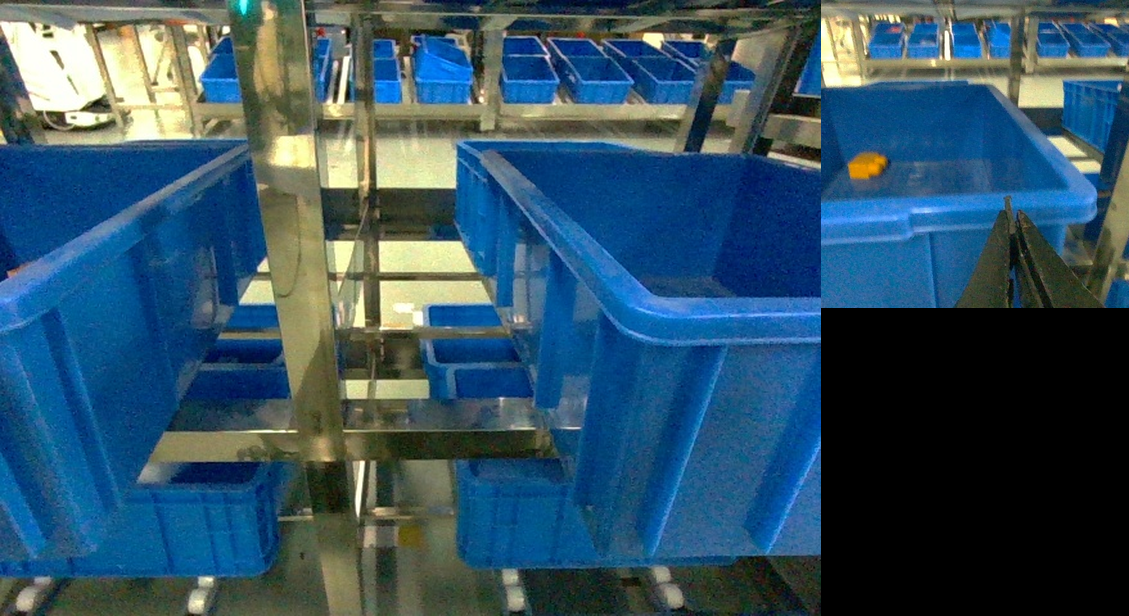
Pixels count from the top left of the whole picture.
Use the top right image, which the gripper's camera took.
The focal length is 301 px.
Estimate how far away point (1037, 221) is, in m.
0.183
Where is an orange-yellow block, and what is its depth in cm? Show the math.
Pixel: (867, 165)
Edges: (848, 166), (888, 166)
Apparent span = 888 − 848 = 40 px
True span ≈ 7.6 cm
Distance from the camera = focal length × true span ÷ apparent span = 301 × 7.6 ÷ 40 = 57.2 cm
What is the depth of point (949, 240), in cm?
19.3
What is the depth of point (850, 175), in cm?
58.2
